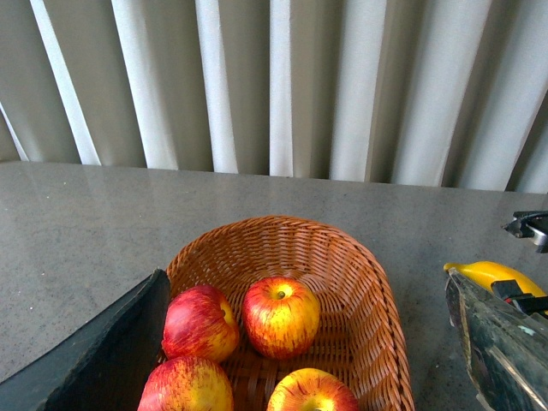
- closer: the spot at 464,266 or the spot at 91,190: The spot at 464,266.
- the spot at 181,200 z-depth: 61.7 cm.
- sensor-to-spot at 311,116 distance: 61.9 cm.
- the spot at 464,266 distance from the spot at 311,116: 35.0 cm.
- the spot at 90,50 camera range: 61.8 cm.
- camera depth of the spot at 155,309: 8.9 cm.
